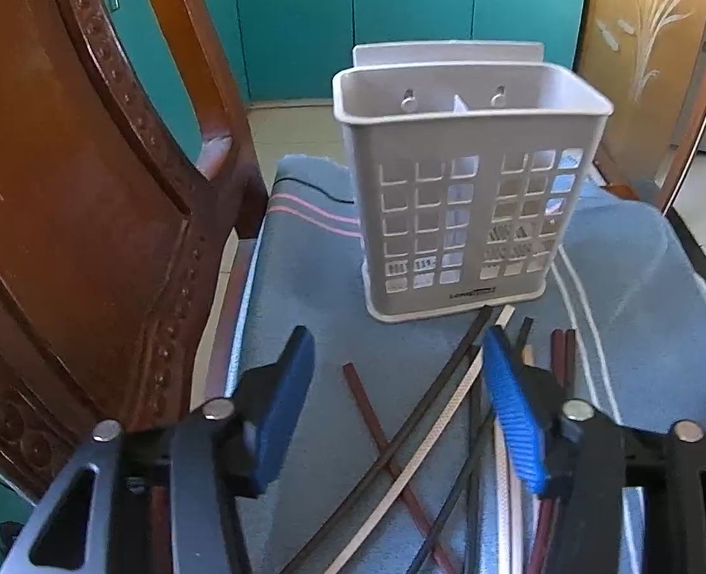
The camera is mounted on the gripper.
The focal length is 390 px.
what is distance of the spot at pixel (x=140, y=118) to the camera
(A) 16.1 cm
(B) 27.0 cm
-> A
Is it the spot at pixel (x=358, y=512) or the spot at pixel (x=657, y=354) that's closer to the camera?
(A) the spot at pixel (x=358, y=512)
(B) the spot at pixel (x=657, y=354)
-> A
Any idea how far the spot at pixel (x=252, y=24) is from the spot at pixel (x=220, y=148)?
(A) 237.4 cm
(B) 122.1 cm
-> B
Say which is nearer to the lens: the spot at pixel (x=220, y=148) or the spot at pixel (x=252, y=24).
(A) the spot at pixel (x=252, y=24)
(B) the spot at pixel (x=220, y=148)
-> B
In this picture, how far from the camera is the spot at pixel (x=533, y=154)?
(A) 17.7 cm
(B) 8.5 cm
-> A
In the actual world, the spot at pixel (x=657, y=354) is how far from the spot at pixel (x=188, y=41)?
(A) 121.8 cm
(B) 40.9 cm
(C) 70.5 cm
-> B
